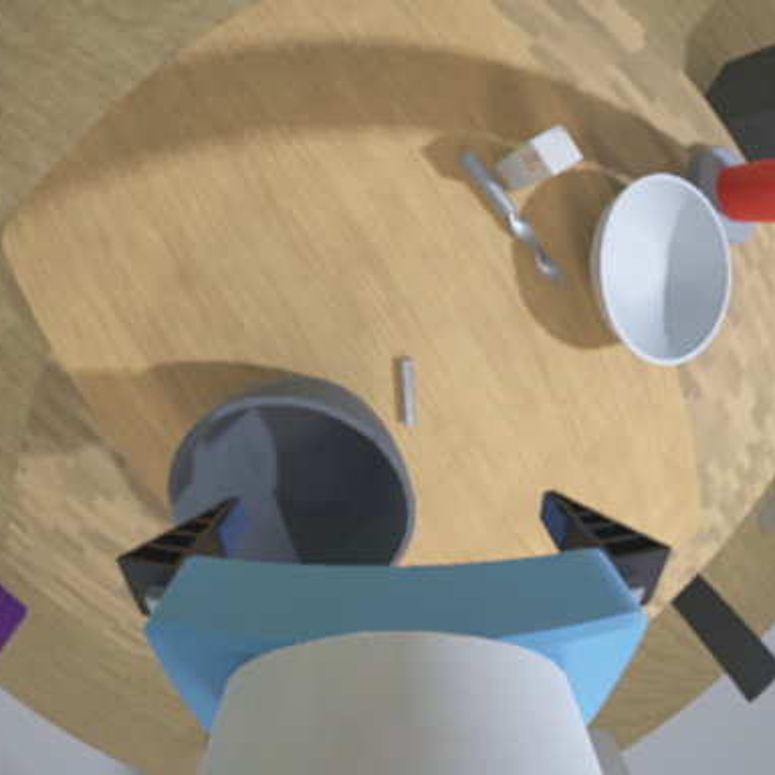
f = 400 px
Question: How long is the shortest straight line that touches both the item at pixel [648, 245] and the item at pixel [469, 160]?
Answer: 21 mm.

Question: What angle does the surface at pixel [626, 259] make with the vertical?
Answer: 90°.

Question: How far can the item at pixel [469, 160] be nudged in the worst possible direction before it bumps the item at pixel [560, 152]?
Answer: 8 mm.

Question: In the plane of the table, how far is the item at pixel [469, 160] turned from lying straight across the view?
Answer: 50°.

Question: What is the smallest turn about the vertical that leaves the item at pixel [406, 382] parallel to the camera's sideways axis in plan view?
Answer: 86°.

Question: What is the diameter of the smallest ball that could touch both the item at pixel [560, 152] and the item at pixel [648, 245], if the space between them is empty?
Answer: 37 mm.

